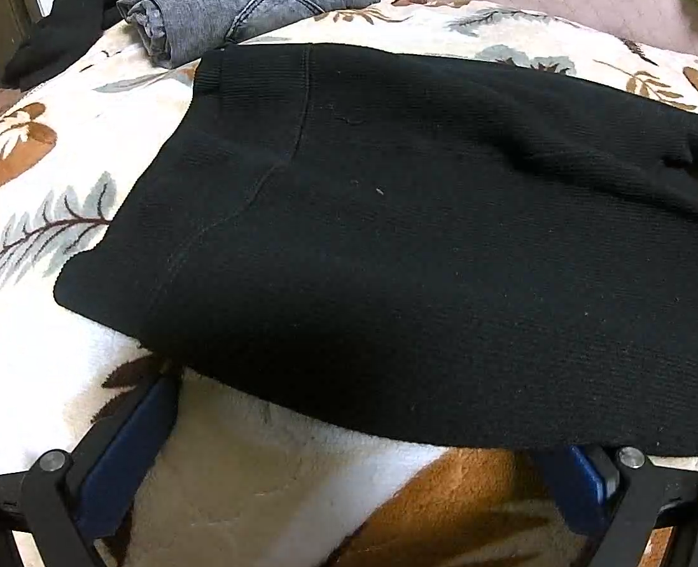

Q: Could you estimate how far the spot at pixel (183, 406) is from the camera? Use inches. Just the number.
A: 4.2
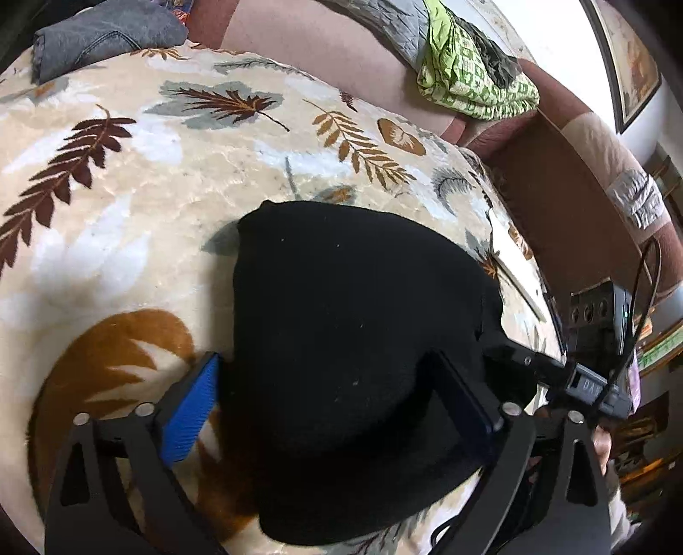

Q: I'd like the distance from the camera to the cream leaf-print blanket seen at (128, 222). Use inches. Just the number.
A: 4.5
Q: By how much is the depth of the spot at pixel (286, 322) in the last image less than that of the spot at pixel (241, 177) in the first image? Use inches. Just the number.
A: 1.8
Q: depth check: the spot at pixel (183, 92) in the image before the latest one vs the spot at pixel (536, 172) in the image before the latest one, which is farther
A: spot at pixel (183, 92) in the image before the latest one
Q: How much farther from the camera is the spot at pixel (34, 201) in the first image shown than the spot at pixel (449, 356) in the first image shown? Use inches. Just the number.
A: 2.7
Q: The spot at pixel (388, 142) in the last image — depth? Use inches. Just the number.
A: 14.3
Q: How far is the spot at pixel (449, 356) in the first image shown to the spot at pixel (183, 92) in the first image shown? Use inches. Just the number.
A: 8.5
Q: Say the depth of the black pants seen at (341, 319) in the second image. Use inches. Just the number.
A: 4.4
